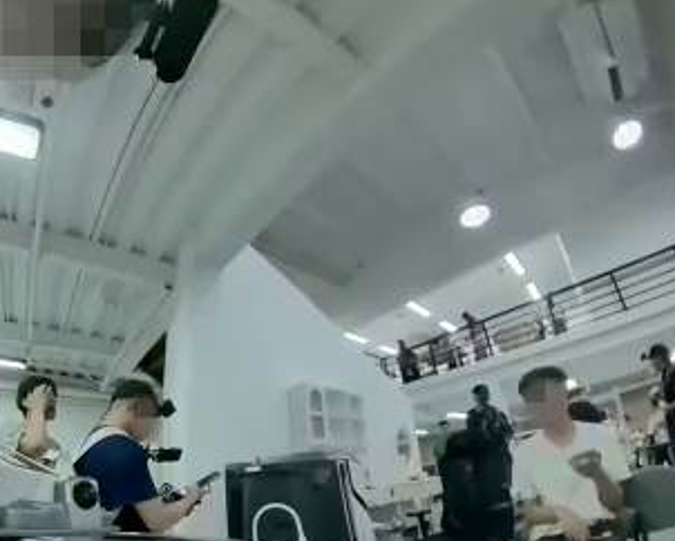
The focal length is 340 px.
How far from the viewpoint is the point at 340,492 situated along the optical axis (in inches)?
58.54

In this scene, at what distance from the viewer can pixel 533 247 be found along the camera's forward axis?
6471mm

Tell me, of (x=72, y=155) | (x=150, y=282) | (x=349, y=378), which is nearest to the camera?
(x=72, y=155)

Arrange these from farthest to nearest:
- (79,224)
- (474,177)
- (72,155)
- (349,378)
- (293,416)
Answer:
(474,177) > (349,378) > (293,416) > (79,224) > (72,155)

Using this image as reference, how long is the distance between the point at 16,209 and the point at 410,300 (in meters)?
6.43

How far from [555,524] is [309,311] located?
3520 millimetres

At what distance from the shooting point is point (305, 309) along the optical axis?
13.619ft

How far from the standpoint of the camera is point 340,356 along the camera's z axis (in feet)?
13.97

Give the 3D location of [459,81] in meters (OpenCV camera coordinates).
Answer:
(1.644, -2.606, 4.528)

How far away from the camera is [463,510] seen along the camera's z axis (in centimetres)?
180.7

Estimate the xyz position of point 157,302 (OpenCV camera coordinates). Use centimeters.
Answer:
(-139.5, 19.5, 241.7)

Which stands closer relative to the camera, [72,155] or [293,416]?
[72,155]

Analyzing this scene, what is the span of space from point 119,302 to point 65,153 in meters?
1.59

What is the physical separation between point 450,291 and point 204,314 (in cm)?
613.0

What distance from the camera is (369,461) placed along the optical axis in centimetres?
349.8

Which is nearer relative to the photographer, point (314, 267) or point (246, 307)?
point (246, 307)

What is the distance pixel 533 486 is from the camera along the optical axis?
1076 millimetres

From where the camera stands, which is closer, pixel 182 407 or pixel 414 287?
pixel 182 407

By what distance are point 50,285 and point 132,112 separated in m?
1.78

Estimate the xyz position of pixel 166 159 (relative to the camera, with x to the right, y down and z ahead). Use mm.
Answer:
(-893, -641, 1735)

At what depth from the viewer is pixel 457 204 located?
6539 millimetres

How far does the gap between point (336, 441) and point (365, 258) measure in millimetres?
4808

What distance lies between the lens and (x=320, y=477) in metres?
1.44
